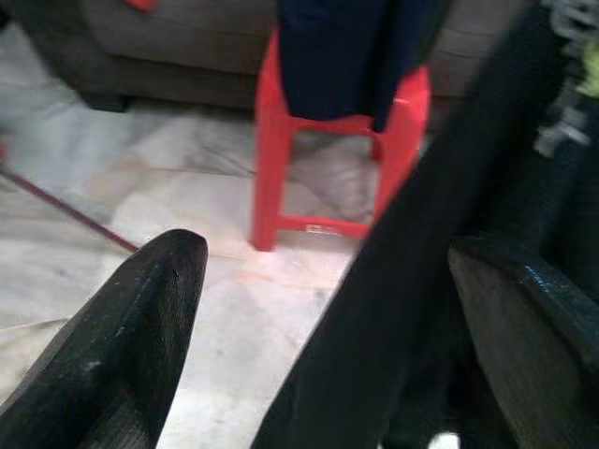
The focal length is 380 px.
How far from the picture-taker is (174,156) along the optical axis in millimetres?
1006

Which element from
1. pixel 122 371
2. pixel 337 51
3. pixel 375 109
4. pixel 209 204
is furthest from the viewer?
pixel 209 204

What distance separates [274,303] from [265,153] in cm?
33.2

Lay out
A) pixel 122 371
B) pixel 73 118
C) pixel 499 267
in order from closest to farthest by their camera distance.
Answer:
pixel 122 371, pixel 499 267, pixel 73 118

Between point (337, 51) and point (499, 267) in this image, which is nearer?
point (499, 267)

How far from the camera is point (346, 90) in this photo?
0.502 metres

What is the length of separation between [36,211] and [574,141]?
1.079 m

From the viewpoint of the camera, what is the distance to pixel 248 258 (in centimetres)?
86.5

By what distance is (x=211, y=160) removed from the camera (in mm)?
1005

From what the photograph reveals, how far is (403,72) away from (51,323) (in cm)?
81.2

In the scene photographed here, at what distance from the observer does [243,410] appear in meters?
0.699

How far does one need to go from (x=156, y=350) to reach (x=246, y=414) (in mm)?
713

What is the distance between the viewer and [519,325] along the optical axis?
0.070 m

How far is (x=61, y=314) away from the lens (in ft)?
2.543

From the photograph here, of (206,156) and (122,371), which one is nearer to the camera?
(122,371)

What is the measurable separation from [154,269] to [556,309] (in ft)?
0.234

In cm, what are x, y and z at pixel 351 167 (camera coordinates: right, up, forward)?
(11.5, 15.3, 101.6)

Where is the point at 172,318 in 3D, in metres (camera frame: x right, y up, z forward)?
(-0.027, -0.018, 0.075)

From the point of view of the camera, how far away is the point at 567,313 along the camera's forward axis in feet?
0.204

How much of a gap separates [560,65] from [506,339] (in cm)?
6.5

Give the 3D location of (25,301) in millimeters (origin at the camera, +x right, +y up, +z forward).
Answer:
(-599, -161, 789)

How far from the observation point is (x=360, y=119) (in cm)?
58.2
